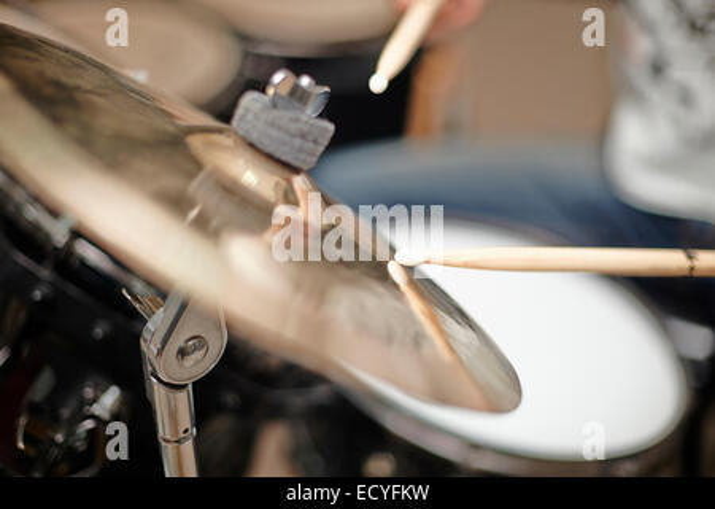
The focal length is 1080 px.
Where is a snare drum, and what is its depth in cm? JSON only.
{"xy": [560, 374], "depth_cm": 105.2}
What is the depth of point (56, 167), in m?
0.623
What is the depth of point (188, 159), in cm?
68.0
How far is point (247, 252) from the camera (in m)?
0.633
